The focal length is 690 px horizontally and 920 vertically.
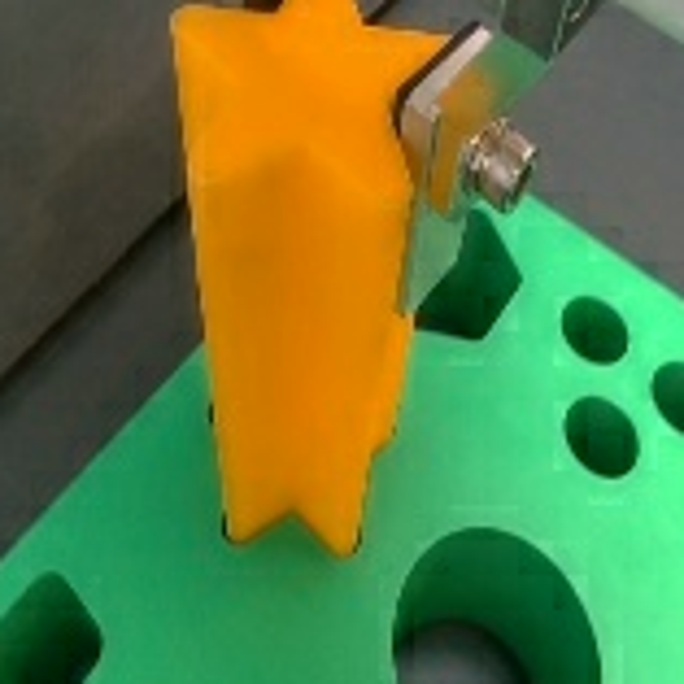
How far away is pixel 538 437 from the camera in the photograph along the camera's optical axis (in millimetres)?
209

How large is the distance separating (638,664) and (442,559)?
0.174 ft

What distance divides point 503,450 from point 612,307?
62 millimetres

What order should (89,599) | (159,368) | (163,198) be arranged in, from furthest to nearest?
(163,198), (159,368), (89,599)

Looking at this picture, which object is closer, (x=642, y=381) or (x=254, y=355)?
(x=254, y=355)

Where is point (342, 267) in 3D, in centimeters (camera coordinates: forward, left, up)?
(12.1, 0.0, 1.0)

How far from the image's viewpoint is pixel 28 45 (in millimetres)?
270

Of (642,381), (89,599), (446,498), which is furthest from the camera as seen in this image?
(642,381)

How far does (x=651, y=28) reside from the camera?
0.405 m

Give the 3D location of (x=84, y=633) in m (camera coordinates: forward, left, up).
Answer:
(0.197, 0.076, -0.065)

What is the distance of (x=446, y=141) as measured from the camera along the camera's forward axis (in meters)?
0.108

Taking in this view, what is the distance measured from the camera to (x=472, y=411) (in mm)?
213

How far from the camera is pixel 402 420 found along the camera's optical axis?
210mm

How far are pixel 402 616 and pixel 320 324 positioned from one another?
0.095m

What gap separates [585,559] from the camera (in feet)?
0.629

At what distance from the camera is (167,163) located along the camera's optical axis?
1.020ft

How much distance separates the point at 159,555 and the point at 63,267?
132mm

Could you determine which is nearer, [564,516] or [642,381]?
[564,516]

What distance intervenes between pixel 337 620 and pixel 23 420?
0.151 m

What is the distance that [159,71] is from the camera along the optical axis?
309mm

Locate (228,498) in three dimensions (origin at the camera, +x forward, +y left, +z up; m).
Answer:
(0.175, 0.029, -0.030)

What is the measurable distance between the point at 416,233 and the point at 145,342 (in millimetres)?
192

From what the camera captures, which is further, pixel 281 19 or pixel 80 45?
pixel 80 45
